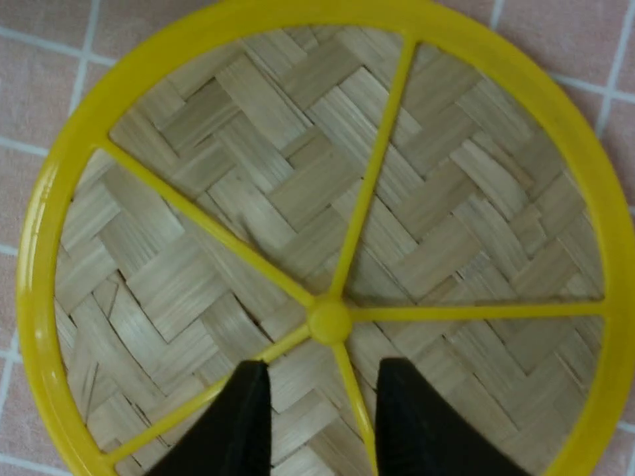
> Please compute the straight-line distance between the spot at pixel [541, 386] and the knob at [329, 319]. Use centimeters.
8.4 centimeters.
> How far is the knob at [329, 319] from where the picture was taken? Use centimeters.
18.6 centimeters.
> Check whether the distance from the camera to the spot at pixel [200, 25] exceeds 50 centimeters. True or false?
False.
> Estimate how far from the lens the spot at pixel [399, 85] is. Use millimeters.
207 millimeters.
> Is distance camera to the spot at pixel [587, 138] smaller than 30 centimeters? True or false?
True.
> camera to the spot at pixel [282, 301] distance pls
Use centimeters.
20.0 centimeters.
